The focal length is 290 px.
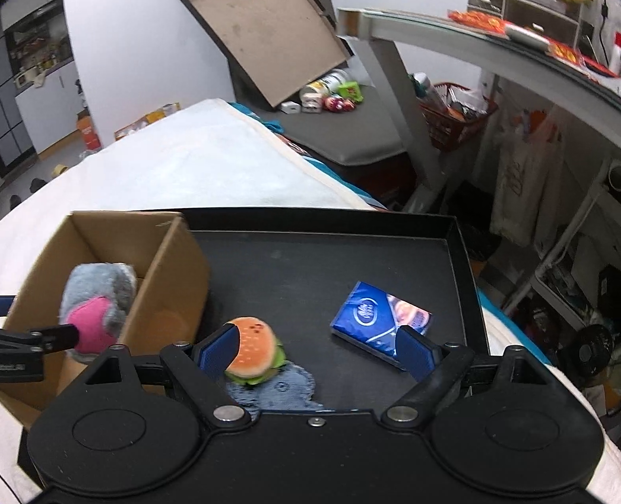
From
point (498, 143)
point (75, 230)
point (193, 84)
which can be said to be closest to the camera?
point (75, 230)

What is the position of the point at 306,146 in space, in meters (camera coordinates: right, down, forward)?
(-0.008, -0.188, 0.508)

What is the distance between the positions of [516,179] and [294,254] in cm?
44.6

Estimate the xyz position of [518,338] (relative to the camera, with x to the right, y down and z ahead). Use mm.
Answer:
(199, 82, 223)

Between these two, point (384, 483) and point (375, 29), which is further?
point (375, 29)

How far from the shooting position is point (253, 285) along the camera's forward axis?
284 millimetres

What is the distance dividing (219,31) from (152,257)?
590mm

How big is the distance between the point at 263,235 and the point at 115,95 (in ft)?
4.774

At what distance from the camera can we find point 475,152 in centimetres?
66.1

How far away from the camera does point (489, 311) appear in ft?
0.804

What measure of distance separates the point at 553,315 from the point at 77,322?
885 mm

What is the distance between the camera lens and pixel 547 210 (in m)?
0.417

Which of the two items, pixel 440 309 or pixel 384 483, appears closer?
pixel 384 483

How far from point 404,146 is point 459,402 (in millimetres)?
550

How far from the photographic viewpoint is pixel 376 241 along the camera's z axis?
312mm

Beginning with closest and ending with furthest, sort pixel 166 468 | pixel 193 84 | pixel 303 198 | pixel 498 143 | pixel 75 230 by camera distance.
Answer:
1. pixel 166 468
2. pixel 75 230
3. pixel 303 198
4. pixel 498 143
5. pixel 193 84

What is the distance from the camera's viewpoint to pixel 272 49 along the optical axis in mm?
616

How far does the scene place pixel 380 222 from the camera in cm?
30.3

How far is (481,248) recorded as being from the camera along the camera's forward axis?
0.587 metres

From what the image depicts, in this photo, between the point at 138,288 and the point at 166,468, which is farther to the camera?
the point at 138,288

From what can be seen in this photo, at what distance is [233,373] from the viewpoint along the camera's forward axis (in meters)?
0.197

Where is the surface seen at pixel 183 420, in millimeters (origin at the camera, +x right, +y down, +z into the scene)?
(-27, 35, 51)

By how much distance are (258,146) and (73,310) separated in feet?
1.235
